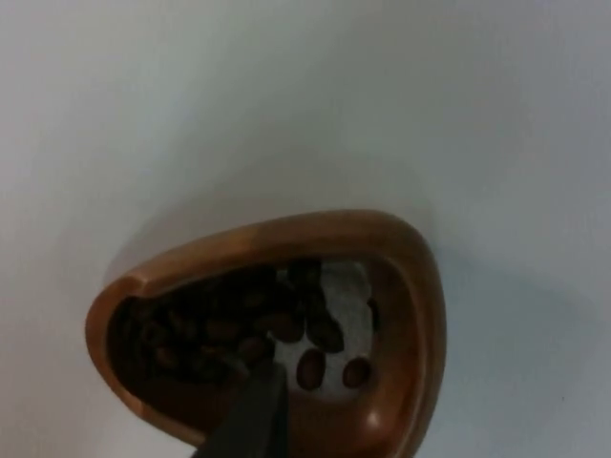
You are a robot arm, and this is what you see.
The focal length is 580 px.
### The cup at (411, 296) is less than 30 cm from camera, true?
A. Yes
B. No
A

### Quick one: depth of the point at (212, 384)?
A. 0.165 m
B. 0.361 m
A

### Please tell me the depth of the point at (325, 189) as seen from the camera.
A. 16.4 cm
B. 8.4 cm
A

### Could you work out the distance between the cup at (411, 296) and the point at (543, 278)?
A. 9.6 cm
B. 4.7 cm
B

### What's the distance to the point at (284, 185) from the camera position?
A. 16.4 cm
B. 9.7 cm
A

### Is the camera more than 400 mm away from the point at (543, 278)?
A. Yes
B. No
B

